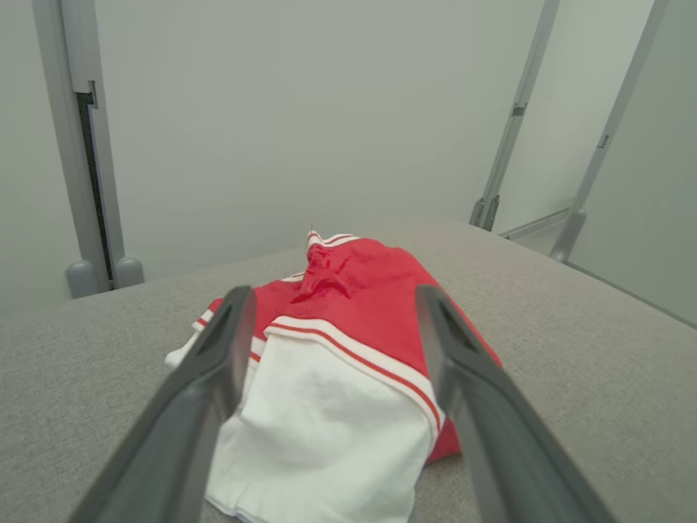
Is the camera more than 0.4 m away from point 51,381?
No
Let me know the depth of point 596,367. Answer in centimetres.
36.4 cm
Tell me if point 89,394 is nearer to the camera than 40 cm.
Yes
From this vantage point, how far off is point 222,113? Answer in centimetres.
63.0 cm
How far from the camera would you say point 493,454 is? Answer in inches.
2.5 in
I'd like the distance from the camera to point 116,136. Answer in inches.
21.8 in
